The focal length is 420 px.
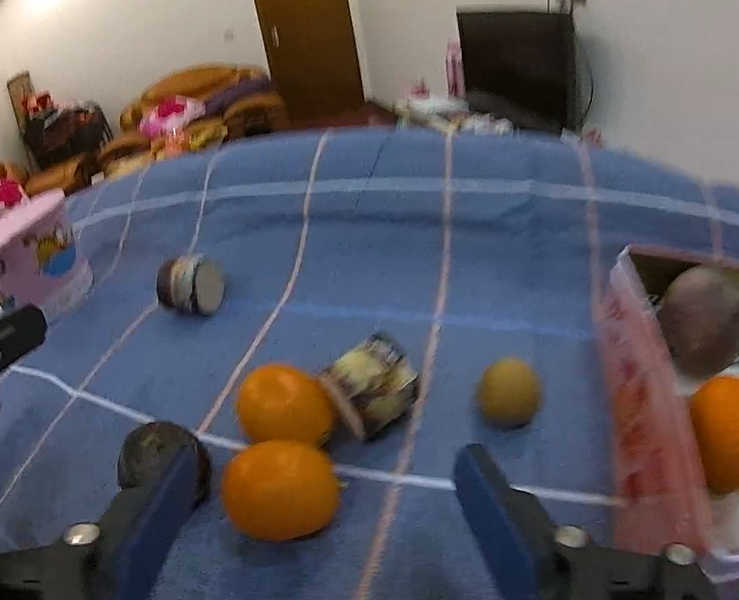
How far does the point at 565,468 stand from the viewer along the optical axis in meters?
0.141

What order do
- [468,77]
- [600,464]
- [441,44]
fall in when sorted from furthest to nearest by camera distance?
[441,44] → [468,77] → [600,464]

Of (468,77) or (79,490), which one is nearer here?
(79,490)

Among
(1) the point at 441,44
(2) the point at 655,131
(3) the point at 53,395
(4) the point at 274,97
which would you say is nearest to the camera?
(3) the point at 53,395

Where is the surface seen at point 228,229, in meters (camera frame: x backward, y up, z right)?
(-0.287, 0.052, -0.100)

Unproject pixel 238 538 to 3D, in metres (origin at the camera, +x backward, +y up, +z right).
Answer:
(-0.129, -0.086, -0.046)

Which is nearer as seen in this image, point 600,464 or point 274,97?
point 600,464

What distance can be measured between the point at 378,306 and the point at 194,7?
14.048 feet

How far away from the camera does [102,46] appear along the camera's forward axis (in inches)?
114.35

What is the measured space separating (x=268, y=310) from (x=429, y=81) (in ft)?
9.465

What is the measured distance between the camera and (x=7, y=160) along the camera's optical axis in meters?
2.743

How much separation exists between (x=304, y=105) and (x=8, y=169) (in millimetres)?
2884

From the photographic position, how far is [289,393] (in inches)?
5.98

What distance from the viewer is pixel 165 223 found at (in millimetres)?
308

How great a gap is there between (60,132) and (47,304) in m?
3.873

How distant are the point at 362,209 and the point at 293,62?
4155 millimetres

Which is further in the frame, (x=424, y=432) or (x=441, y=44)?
(x=441, y=44)

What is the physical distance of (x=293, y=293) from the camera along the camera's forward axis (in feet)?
0.805

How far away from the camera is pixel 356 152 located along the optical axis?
27.4 centimetres

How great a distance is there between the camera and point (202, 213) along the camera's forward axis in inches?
11.72

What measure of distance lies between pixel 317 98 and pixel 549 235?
4.267m

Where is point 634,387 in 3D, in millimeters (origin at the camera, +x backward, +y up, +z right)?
(-139, -31, 105)

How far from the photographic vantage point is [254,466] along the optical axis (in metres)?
0.124
